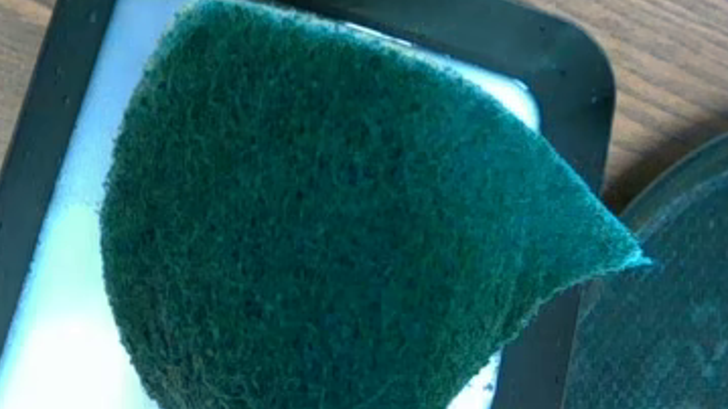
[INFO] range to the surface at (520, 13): 9.7 inches
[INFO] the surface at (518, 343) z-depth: 9.7 inches
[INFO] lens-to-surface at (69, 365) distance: 8.2 inches
